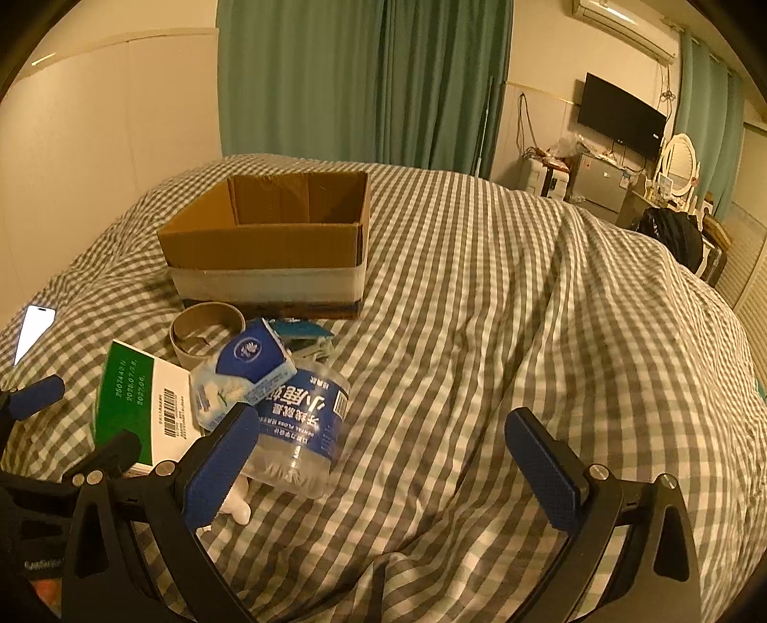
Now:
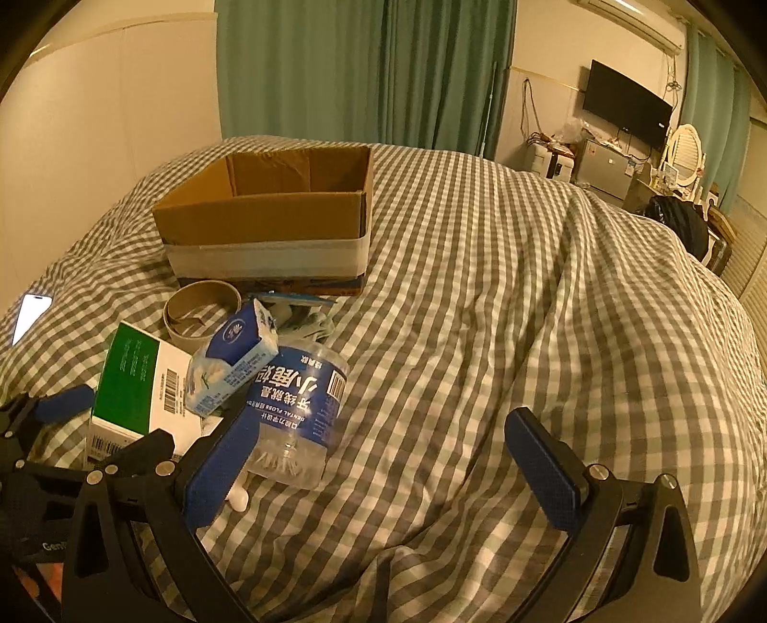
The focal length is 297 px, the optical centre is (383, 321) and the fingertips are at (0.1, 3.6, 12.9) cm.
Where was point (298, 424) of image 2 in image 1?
[308, 439]
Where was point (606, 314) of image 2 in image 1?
[591, 334]
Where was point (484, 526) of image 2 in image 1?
[470, 534]
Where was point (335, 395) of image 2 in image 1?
[339, 413]
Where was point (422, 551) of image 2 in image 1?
[415, 557]
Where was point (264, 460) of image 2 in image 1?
[271, 470]
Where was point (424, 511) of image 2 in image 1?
[417, 521]
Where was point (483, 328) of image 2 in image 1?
[474, 349]
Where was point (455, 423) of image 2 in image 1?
[445, 440]
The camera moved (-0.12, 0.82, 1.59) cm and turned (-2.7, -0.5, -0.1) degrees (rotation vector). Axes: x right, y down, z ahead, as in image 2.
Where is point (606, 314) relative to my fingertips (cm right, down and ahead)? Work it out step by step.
Match in image 1: (591, 334)
Lens distortion: too large to triangulate
Depth ≈ 20.8 cm
Right of the camera ≈ 19.8 cm
Down from the camera ≈ -0.7 cm
From the fingertips = (right, down, depth) - fingertips = (19.8, -0.7, 20.8) - (0.1, 3.6, 12.9) = (19.7, -4.3, 7.9) cm
Would the fingertips close on that exact spot? no
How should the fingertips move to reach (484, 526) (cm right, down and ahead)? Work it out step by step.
Match in image 1: (470, 534)
Lens distortion: too large to triangulate
Depth ≈ 11.7 cm
Right of the camera ≈ 5.1 cm
Down from the camera ≈ 10.4 cm
From the fingertips = (right, down, depth) - fingertips = (5.1, 10.4, 11.7) - (0.1, 3.6, 12.9) = (5.0, 6.8, -1.2) cm
Would the fingertips close on that exact spot? no
